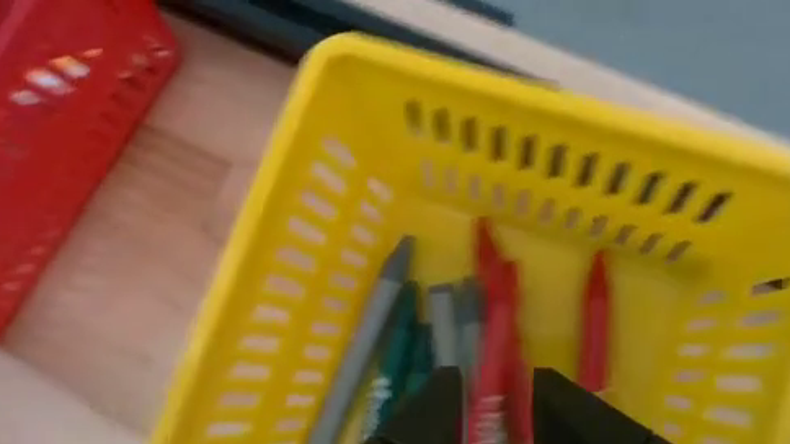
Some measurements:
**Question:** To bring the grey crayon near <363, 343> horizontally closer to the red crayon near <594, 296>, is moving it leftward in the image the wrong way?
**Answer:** Yes.

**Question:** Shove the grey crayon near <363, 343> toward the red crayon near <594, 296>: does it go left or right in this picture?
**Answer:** Right.

